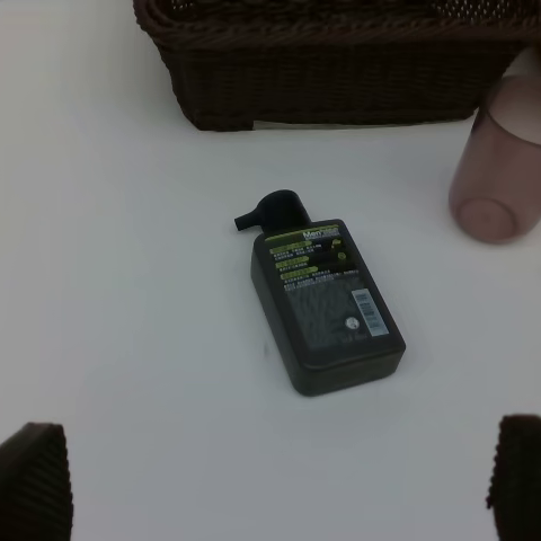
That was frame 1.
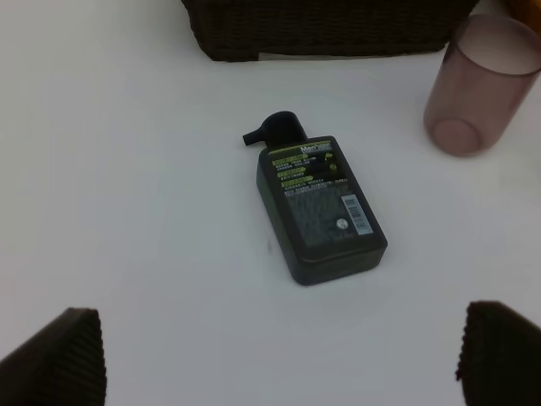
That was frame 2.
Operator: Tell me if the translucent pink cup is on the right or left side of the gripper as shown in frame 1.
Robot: right
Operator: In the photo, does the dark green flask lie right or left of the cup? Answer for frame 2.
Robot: left
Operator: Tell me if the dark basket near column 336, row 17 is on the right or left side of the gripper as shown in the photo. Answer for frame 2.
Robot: right
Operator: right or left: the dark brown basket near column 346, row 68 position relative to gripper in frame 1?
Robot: right
